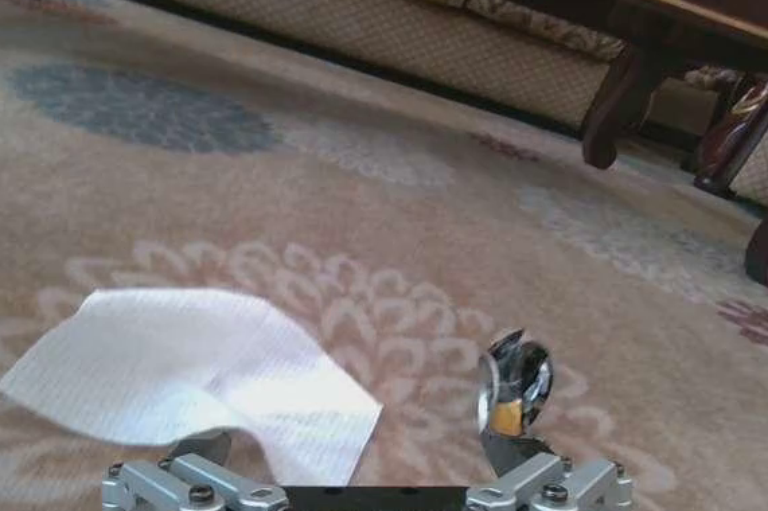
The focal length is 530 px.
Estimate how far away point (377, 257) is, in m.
0.528
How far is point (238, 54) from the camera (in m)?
1.355
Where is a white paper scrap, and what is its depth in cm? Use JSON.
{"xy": [178, 363], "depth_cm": 29.6}
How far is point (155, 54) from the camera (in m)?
1.063
